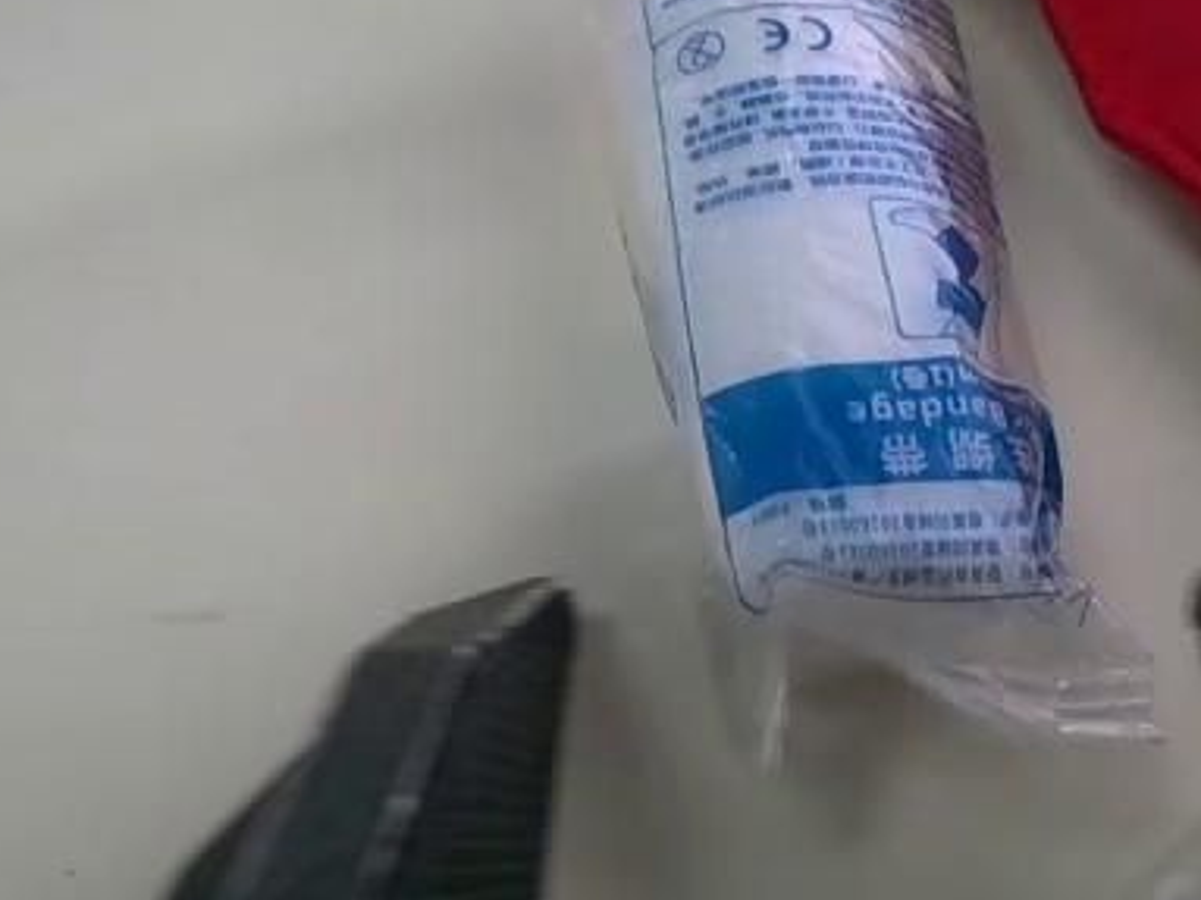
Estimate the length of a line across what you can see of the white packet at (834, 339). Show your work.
Actual span ≈ 3.3 cm
Edge pixels: (665, 392), (1007, 287)
Span in pixels = √((1007 - 665)² + (392 - 287)²) = 358 px
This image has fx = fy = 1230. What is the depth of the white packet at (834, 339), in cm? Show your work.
Depth = focal length · actual span / span in pixels = 1230 · 3.3 / 358 = 11.3 cm
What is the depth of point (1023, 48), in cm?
14.5
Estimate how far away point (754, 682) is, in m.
0.109
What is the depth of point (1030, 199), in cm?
13.7
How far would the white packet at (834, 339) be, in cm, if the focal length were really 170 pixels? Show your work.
Depth = focal length · actual span / span in pixels = 170 · 3.3 / 358 = 1.6 cm
